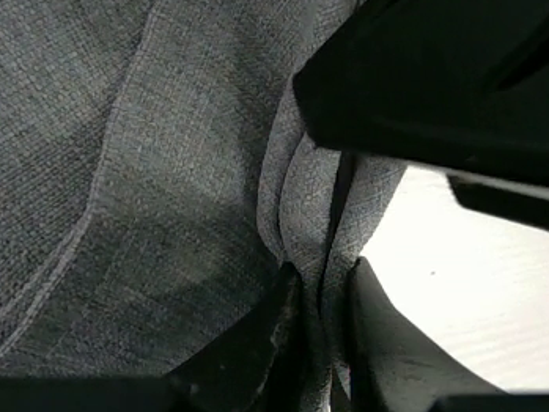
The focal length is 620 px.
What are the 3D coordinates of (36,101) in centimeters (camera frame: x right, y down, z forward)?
(-4.0, -1.8, 10.8)

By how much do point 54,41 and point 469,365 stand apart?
17.5 centimetres

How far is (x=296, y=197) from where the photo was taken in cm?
12.7

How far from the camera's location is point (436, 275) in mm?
194

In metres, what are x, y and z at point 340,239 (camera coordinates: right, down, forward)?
(0.014, 0.007, 0.131)

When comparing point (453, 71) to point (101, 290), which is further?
point (101, 290)

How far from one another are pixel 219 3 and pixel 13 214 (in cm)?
5.5

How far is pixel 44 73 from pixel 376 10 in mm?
58

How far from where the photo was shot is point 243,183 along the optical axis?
0.437 ft

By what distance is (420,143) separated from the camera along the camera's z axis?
0.251 feet

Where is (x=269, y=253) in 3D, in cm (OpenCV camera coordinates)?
(-0.1, 1.1, 14.4)

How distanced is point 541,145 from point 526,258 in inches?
7.13

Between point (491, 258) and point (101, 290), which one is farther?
point (491, 258)

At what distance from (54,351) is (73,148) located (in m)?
0.038

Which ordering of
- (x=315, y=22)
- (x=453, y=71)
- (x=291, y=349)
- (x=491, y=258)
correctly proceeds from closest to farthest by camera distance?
(x=453, y=71), (x=291, y=349), (x=315, y=22), (x=491, y=258)

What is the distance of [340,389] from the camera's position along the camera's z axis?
134 mm

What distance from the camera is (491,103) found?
0.228 ft

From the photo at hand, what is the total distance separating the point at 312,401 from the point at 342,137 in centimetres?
6.9

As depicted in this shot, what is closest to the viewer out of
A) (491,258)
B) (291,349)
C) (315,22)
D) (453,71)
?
(453,71)

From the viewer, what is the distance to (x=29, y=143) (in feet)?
0.355

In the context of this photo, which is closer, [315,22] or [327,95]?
[327,95]

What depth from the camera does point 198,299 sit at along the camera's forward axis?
5.31 inches

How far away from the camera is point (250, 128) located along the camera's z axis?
0.431 feet
